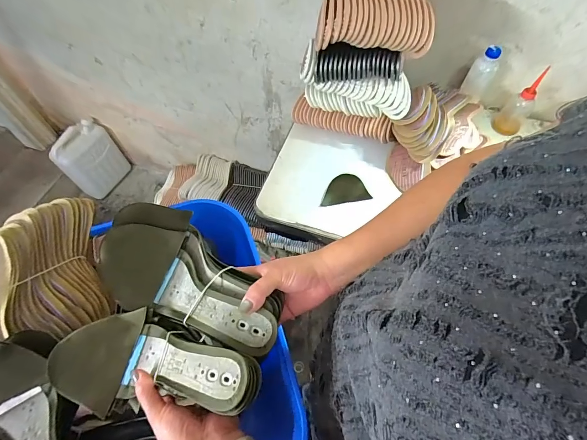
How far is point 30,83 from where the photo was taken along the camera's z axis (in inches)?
57.69

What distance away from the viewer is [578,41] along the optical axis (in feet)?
2.297

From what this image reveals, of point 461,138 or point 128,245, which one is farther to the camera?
point 461,138

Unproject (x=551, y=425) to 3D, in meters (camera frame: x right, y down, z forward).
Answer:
(0.095, 0.076, 0.118)

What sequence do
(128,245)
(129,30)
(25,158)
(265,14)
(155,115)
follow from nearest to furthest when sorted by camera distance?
(128,245) < (265,14) < (129,30) < (155,115) < (25,158)

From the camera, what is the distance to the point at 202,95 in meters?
1.206

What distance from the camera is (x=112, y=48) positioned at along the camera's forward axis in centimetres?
114.8

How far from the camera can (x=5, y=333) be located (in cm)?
45.6

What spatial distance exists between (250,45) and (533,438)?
1072mm

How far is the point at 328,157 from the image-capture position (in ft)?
2.653

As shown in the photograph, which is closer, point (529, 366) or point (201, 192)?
point (529, 366)

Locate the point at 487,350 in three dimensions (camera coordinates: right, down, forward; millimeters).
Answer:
(92, 62, 151)

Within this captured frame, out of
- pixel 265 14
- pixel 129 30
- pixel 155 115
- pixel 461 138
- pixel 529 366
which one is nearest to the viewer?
pixel 529 366

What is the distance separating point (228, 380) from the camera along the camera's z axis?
1.022ft

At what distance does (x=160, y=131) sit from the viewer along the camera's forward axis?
152.5 cm

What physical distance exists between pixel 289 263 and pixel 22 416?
15.79 inches

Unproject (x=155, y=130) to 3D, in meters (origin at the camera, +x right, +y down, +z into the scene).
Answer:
(-0.663, -0.432, 1.534)

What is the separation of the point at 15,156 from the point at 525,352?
2186 mm

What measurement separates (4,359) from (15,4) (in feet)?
4.287

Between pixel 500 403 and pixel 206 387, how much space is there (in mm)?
266

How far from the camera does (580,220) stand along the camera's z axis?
169mm

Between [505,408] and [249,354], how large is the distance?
0.881 ft

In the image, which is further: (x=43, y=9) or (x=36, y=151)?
(x=36, y=151)
